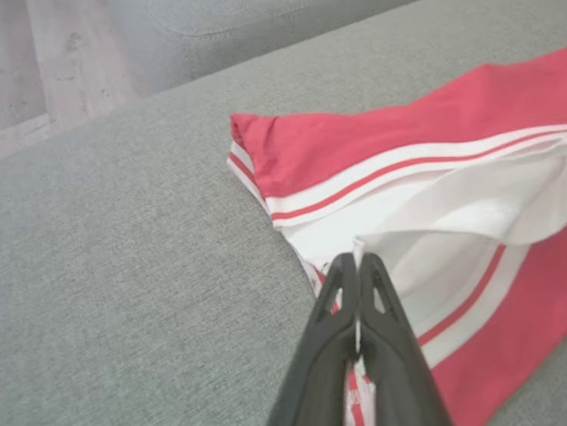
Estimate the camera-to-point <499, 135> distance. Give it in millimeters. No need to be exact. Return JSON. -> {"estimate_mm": 175}
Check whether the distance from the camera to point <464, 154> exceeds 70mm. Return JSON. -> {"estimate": true}
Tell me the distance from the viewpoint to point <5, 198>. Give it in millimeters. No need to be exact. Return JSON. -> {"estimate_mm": 271}
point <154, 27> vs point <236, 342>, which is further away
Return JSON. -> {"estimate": "point <154, 27>"}
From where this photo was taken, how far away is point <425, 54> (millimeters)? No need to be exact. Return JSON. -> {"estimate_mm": 286}
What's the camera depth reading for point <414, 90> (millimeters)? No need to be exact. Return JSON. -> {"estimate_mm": 255}
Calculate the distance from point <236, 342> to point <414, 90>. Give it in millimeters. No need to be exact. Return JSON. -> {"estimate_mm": 202}
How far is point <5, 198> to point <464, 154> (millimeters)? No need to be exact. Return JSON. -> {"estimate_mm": 283}
